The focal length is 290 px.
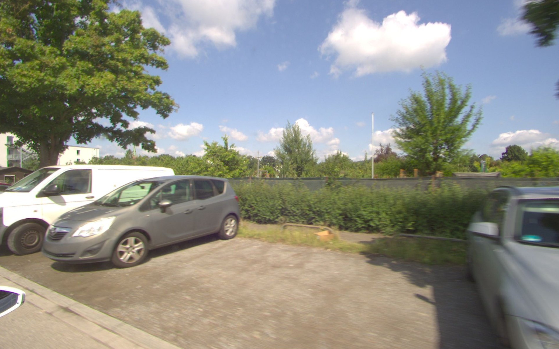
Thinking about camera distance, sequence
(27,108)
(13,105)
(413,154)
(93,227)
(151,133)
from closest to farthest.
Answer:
1. (93,227)
2. (13,105)
3. (27,108)
4. (413,154)
5. (151,133)

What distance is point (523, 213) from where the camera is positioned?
2914mm

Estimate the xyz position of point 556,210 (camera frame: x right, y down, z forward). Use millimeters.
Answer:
(2679, 341, 2776)

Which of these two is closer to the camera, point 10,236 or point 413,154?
point 10,236

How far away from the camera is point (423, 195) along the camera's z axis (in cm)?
766

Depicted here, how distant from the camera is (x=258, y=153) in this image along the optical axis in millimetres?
14138

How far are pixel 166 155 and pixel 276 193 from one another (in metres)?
22.8

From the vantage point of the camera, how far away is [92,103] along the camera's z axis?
27.3 ft

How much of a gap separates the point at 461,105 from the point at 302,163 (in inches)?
892

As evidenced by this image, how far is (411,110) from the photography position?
11.4m

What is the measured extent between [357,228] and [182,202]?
4932mm

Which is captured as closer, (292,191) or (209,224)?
(209,224)

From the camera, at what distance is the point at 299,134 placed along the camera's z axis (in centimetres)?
3396

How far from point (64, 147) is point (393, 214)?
10089 millimetres

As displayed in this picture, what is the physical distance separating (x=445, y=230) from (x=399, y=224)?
3.58 feet

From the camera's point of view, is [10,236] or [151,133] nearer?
[10,236]

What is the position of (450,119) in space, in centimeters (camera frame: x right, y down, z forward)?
(656, -204, 1109)

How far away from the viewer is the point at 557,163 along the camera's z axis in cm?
844

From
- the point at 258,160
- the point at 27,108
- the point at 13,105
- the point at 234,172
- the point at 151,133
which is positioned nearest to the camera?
the point at 13,105

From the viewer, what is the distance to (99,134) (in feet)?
34.8

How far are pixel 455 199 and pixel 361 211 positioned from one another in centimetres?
232

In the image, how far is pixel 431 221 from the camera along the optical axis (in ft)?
24.4

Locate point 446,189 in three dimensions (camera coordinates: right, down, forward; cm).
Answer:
(455, 39, 783)
